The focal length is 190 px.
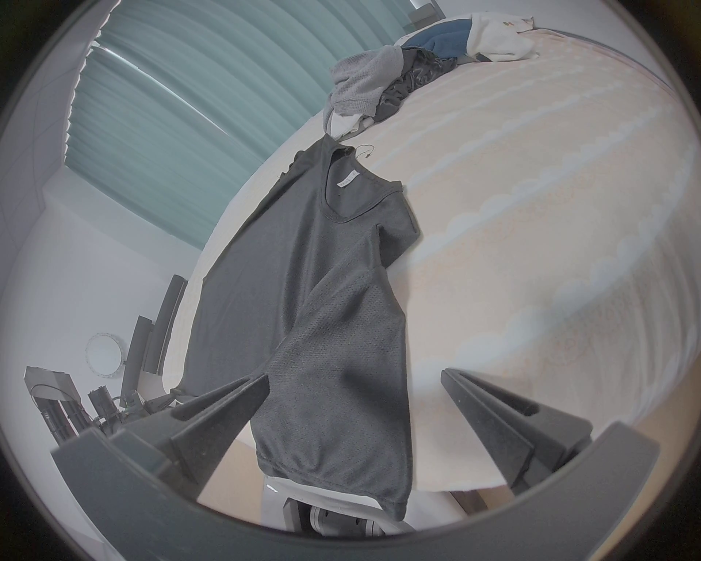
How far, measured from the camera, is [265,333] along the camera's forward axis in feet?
0.64

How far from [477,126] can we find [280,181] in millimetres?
375

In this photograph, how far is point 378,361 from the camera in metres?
0.11

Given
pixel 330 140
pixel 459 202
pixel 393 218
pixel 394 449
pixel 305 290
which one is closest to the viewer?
pixel 394 449

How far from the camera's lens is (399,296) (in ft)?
0.41

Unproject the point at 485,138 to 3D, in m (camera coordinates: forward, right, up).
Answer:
(0.131, 0.130, 0.135)

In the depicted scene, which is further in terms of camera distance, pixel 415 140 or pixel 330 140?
pixel 330 140

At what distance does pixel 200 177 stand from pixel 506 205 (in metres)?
2.27

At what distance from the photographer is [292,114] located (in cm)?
114.0

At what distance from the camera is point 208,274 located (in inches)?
21.76

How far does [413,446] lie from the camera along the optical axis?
79mm

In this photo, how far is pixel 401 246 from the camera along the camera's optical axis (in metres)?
0.14

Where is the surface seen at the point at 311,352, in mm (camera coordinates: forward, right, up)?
(124, -26, -50)

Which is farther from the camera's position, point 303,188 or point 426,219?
point 303,188

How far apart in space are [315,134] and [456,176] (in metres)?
0.60

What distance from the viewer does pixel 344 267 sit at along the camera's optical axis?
136 mm

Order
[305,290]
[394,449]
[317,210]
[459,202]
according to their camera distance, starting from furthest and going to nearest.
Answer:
1. [317,210]
2. [305,290]
3. [459,202]
4. [394,449]

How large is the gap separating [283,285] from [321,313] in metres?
0.10

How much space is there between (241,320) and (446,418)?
270 millimetres

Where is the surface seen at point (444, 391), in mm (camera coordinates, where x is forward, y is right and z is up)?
(83, 49, -58)

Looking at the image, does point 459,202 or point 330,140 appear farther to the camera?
point 330,140

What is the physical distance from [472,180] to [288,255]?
214 millimetres

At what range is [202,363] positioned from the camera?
0.30 m
